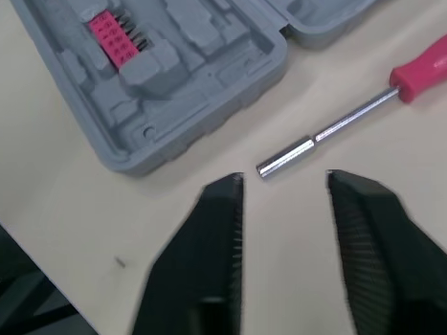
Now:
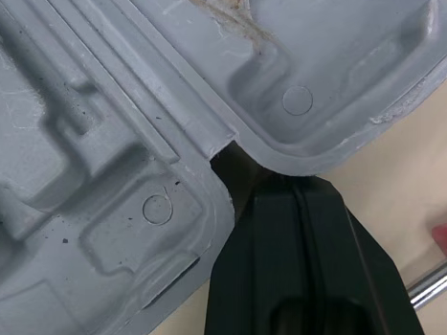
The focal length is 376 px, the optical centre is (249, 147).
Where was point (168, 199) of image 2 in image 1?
[260, 61]
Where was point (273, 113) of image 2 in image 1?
[308, 28]
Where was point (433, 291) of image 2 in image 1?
[381, 107]
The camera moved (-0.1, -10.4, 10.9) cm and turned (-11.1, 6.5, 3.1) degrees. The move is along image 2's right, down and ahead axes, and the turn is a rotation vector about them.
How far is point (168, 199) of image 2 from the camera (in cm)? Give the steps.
In image 1: (260, 61)
Lens distortion: small
Corrected for the turn = (260, 61) rotated by (11.1, -6.5, -3.1) degrees = (209, -20)
Disparity in y = -20 - 199 = -219 px
Pixels from centre = -20 - 147 = -167 px
Depth = (focal length * move down - pixels from centre * move ahead) / disparity = (376 * (-10.4) - (-167) * 10.9) / (-219) = (-3910.4 - (-1820.3)) / (-219) = -2090.1 / (-219) = 9.5 cm
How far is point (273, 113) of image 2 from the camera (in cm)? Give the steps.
In image 1: (308, 28)
Lens distortion: small
Corrected for the turn = (308, 28) rotated by (11.1, -6.5, -3.1) degrees = (259, -59)
Disparity in y = -59 - 113 = -172 px
Pixels from centre = -59 - 147 = -206 px
Depth = (focal length * move down - pixels from centre * move ahead) / disparity = (376 * (-10.4) - (-206) * 10.9) / (-172) = (-3910.4 - (-2245.4)) / (-172) = -1665 / (-172) = 9.7 cm
